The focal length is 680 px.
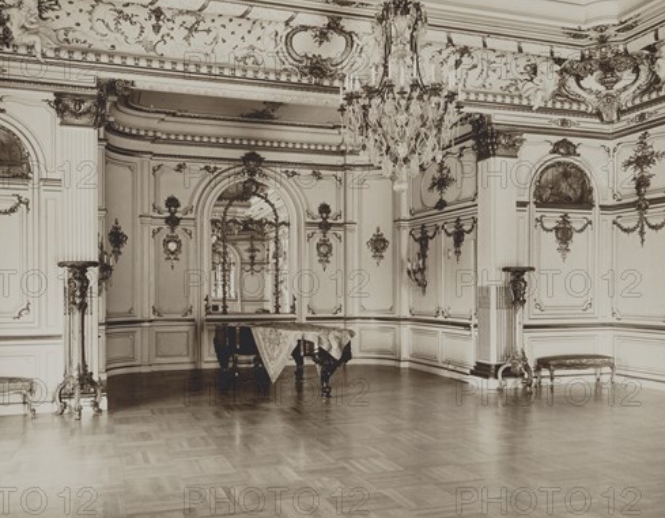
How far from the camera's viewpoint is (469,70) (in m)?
7.75

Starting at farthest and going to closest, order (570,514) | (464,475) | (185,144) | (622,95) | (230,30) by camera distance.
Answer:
(185,144) → (622,95) → (230,30) → (464,475) → (570,514)

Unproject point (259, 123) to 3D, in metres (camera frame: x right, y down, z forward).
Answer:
(-1.11, -2.06, 10.26)

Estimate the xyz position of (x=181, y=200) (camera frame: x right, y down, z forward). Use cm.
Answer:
(-222, -86, 993)

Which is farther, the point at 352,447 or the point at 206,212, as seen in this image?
the point at 206,212

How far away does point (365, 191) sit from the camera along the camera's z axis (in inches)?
426

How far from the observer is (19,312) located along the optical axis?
640 centimetres

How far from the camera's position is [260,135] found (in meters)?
10.4

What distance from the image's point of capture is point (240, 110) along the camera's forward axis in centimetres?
982

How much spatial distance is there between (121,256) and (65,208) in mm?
2874

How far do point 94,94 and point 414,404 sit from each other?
4.42 metres

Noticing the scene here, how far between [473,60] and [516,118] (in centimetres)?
94

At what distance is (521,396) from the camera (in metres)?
7.41

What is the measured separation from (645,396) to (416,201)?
4257 millimetres

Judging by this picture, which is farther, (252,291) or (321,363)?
(252,291)

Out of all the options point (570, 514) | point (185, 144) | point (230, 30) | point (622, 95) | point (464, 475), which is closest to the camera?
point (570, 514)

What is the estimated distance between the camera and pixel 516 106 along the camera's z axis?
813 centimetres

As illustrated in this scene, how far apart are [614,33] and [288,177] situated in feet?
16.2

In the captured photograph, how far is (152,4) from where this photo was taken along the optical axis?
652 cm

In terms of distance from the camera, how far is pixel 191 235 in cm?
999

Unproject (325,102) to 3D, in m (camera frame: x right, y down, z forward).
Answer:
(-0.08, -1.74, 7.54)

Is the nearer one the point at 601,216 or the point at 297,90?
the point at 297,90

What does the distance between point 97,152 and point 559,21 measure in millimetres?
5082
